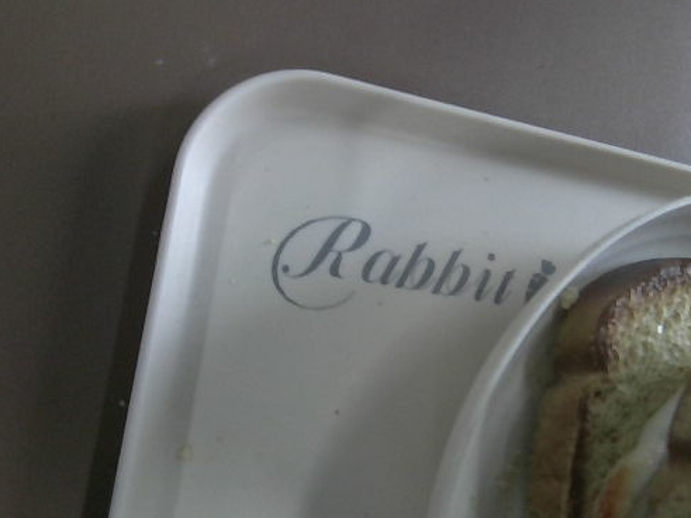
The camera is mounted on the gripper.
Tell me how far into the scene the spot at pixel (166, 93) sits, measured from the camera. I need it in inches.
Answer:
7.0 in or so.
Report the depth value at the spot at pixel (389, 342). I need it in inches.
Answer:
7.4 in or so.
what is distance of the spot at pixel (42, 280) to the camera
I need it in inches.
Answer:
6.6 in or so.
